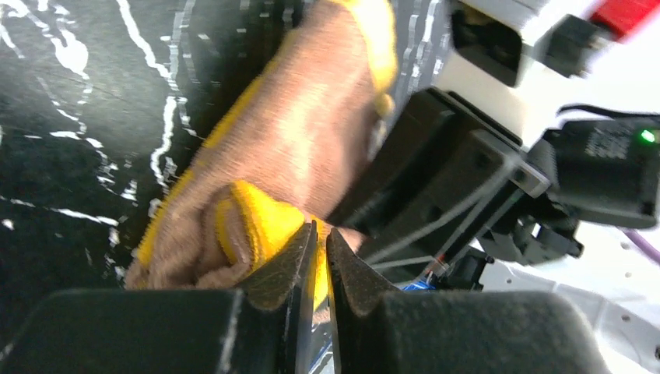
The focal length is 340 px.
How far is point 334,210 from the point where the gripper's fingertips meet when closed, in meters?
0.031

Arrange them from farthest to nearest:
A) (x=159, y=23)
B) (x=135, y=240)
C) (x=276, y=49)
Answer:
(x=276, y=49) → (x=135, y=240) → (x=159, y=23)

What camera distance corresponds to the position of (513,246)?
269 millimetres

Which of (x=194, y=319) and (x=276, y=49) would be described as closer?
(x=194, y=319)

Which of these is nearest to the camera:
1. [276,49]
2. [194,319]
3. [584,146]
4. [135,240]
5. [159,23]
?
[194,319]

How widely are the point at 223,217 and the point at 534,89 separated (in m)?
0.150

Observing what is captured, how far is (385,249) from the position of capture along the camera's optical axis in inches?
6.81

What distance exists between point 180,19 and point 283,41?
1.90 inches

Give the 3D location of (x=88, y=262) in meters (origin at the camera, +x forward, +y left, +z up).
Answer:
(0.101, 0.072, -0.022)

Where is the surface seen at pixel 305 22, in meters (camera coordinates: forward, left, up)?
(0.126, 0.007, 0.063)

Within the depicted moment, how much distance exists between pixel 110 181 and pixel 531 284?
1.594 feet

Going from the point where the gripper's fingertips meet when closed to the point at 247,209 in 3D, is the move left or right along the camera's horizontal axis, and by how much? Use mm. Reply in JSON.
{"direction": "left", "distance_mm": 25}

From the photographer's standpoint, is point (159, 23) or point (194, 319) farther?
point (159, 23)

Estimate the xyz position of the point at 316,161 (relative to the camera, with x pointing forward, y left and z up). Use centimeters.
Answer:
(15.5, 0.3, 1.3)

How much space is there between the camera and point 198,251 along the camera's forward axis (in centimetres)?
12.0

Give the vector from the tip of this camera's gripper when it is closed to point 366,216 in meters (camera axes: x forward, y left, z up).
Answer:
(0.029, -0.025, 0.005)

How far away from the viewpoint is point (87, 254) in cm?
10.0

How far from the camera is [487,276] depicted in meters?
0.468

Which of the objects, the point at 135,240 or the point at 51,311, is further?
the point at 135,240

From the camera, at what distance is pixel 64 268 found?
0.096 metres

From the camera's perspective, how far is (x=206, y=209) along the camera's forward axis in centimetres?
11.8

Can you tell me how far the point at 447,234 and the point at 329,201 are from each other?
2.56 inches

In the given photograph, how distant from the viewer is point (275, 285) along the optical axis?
8.2 centimetres

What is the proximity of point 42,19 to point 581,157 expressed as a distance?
0.244m

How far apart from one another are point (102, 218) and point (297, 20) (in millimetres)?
103

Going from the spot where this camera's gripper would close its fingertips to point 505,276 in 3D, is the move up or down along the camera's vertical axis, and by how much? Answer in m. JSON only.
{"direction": "down", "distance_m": 0.098}

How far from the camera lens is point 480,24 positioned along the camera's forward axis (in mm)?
139
